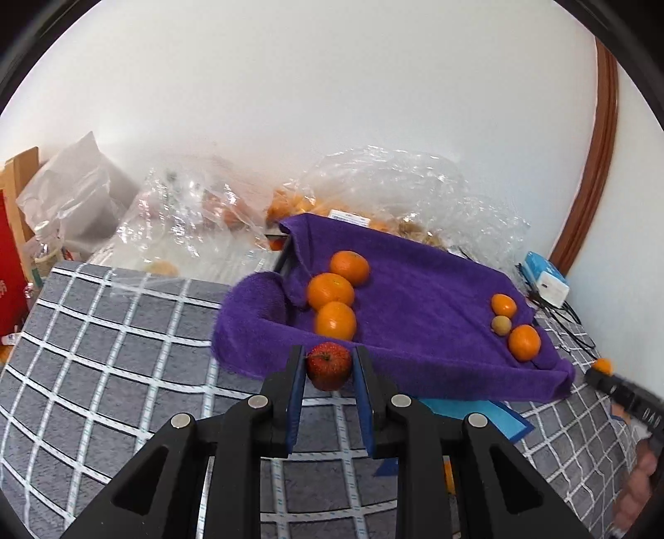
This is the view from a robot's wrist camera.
I'm trying to figure out if the purple towel at (415, 290) or the small red fruit at (328, 366) is closer to the camera. Which?
Options: the small red fruit | the purple towel
=> the small red fruit
For this image, is the point at (307, 246) less than 0.4 meters away from the camera?
Options: Yes | No
=> Yes
what is the distance from camera to the point at (171, 163) minus the distance to the point at (422, 396)
Options: 0.16 meters | 0.08 meters
=> 0.08 meters
If you stretched a string from the purple towel at (415, 290) straight to the small red fruit at (328, 366), how long would it be?
Options: 0.21 meters | 0.13 meters | 0.55 meters | 0.34 meters
=> 0.21 meters
Report the depth value at the point at (263, 423).
Options: 0.04 meters | 0.07 meters
=> 0.07 meters
